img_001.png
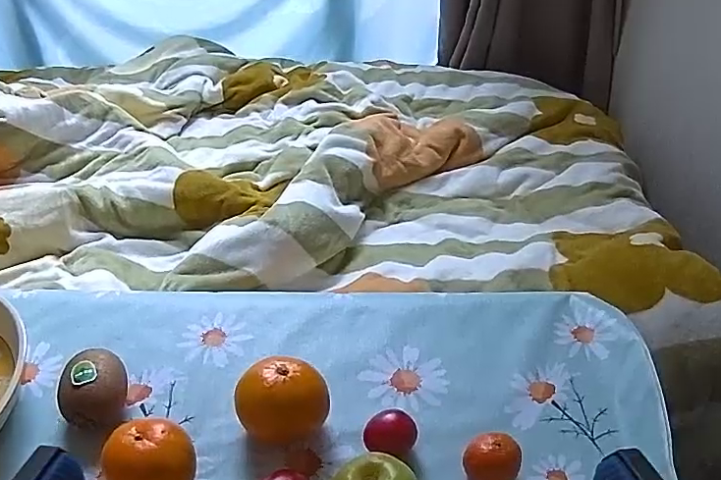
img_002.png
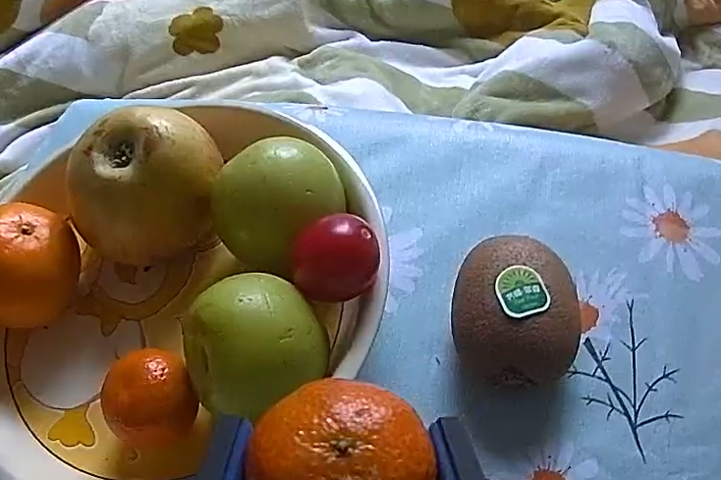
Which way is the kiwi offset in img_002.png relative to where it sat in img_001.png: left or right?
Right
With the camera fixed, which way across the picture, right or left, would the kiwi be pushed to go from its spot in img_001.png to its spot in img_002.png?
Right
